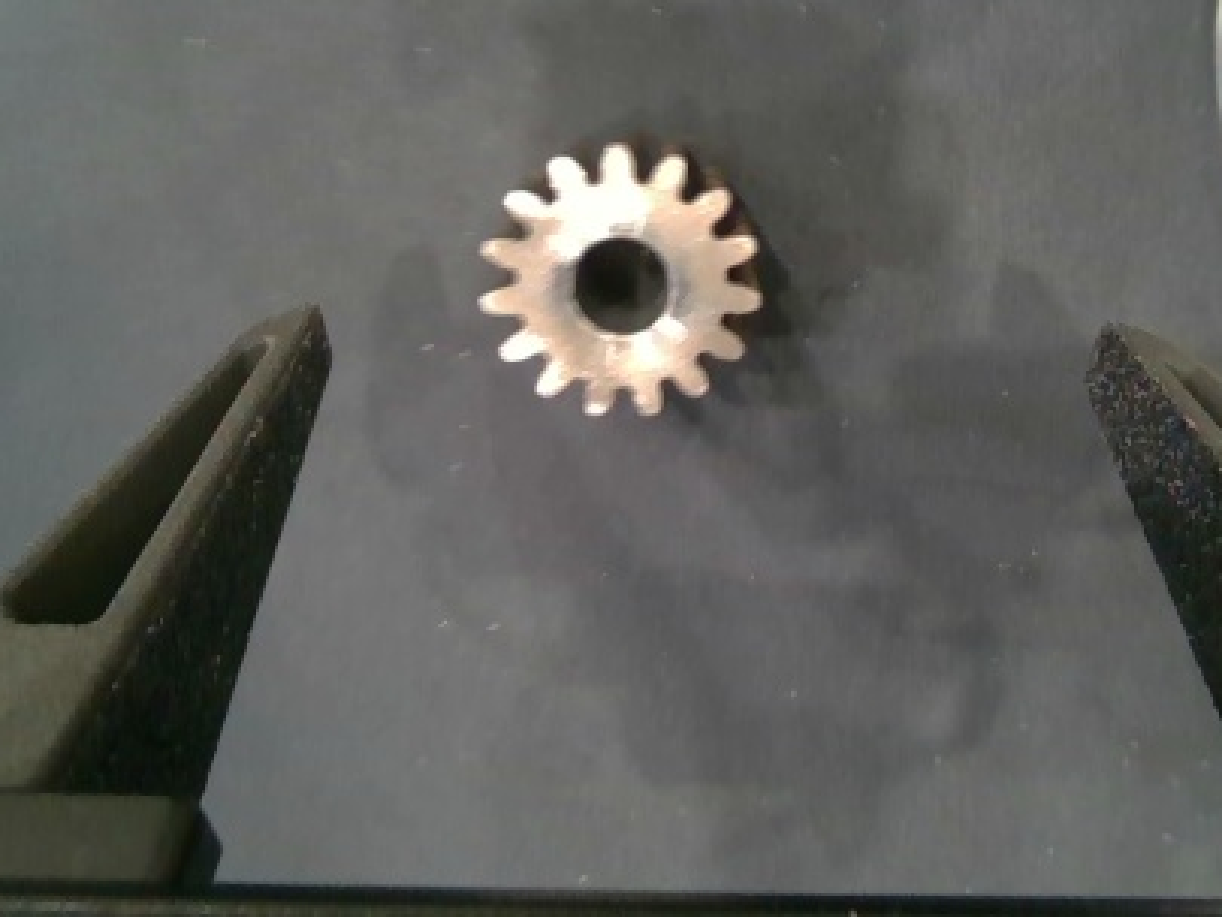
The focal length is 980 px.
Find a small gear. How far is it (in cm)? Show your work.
Location: (623, 294)
Endpoints: (621, 146), (621, 387)
Span in the image = 387 - 146 = 241 px
Actual span ≈ 3.7 cm
Distance = focal length · actual span / span in the image = 980 · 3.7 / 241 = 15.0 cm
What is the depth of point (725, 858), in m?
0.217
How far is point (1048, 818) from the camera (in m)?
0.210
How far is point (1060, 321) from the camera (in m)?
0.175
